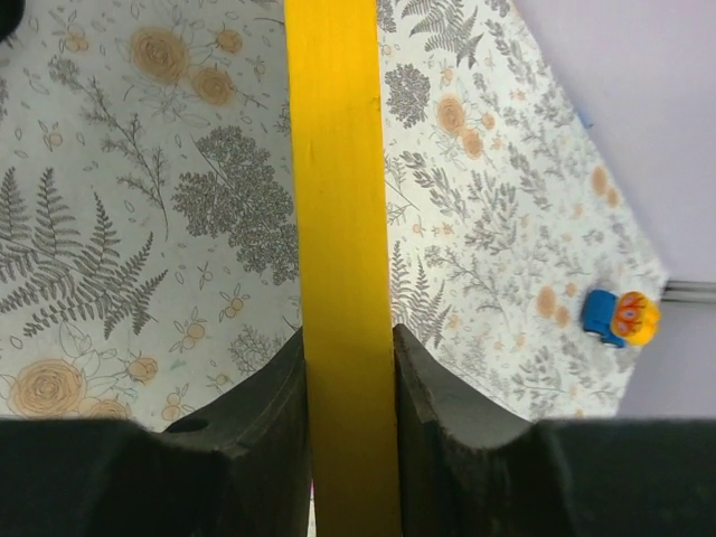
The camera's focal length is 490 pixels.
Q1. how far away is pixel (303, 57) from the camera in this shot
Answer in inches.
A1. Roughly 4.1 inches.

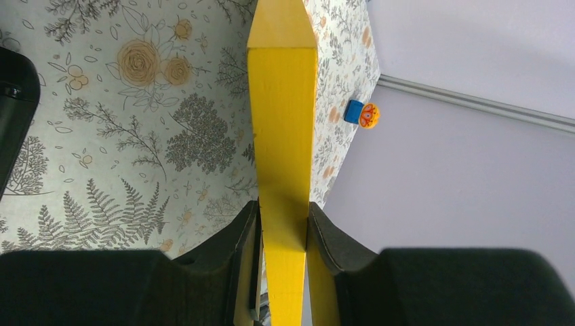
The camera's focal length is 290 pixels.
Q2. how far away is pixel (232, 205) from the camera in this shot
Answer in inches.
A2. Roughly 18.2 inches.

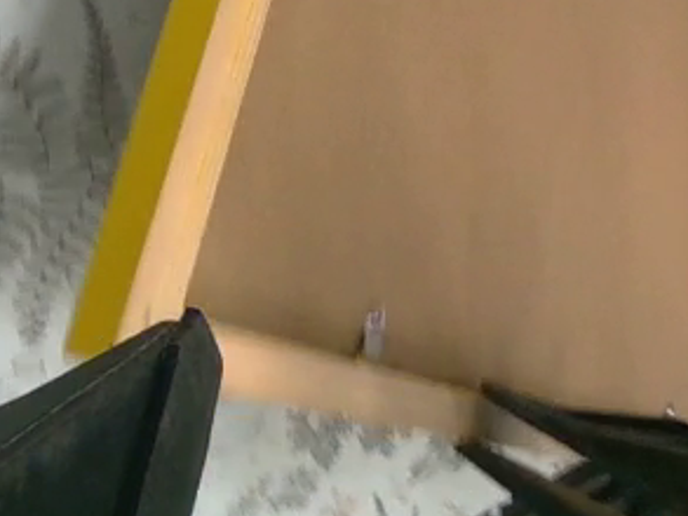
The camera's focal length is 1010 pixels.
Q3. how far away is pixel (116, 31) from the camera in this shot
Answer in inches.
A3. Roughly 11.5 inches.

